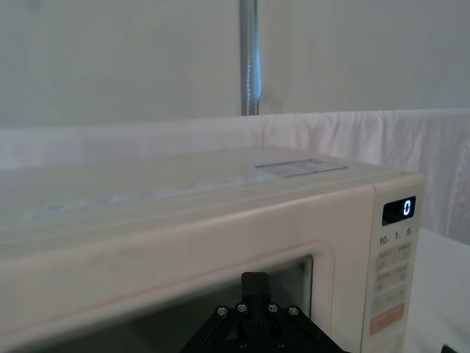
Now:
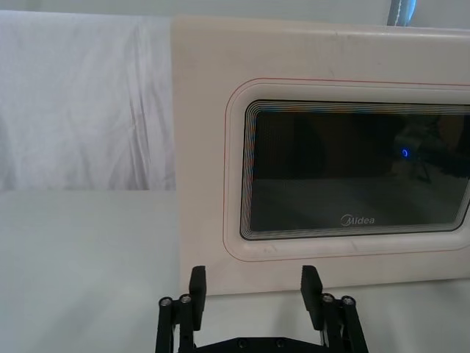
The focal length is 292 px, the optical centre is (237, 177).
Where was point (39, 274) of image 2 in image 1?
out of view
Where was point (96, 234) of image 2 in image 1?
out of view
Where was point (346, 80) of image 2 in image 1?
[135, 294]
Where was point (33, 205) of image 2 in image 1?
out of view
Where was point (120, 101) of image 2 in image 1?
out of view
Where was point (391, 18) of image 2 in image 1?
[243, 96]
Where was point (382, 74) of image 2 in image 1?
[178, 275]
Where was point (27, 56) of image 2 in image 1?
out of view
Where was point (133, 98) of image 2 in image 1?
out of view
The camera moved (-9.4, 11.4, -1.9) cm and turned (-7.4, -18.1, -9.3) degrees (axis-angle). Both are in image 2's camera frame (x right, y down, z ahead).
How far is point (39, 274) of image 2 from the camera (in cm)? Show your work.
Same point in image 1: out of view, so can't triangulate
Estimated depth ≈ 33.0 cm
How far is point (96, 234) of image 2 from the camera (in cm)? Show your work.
Same point in image 1: out of view, so can't triangulate
Estimated depth ≈ 40.5 cm
